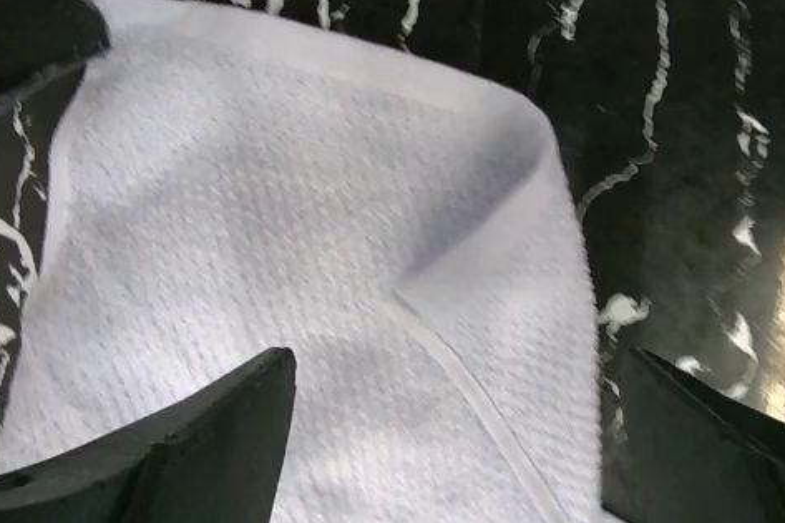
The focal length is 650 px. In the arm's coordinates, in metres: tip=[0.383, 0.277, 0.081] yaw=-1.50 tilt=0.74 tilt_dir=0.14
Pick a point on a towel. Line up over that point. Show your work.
Towel: pixel (269, 181)
Spot straight below the gripper: (469, 315)
Error right in the picture ≈ -0.064 m
Error up in the picture ≈ 0.043 m
Picture right, in the arm's axes = (cos(yaw), sin(yaw)) = (cos(-1.50), sin(-1.50)) = (0.071, -0.997)
Picture up, in the arm's axes = (-sin(yaw), cos(yaw)) = (0.997, 0.071)
Move = error right * picture right + error up * picture up = -0.064 * (0.071, -0.997) + 0.043 * (0.997, 0.071) = (0.038, 0.067) m
Target = tip + move = (0.383, 0.277) + (0.038, 0.067) = (0.421, 0.344) m
Length of the move = sqrt(0.038^2 + 0.067^2) = 0.077 m
Lined up already (within 0.02 m)? 0.077 >= 0.02, so no
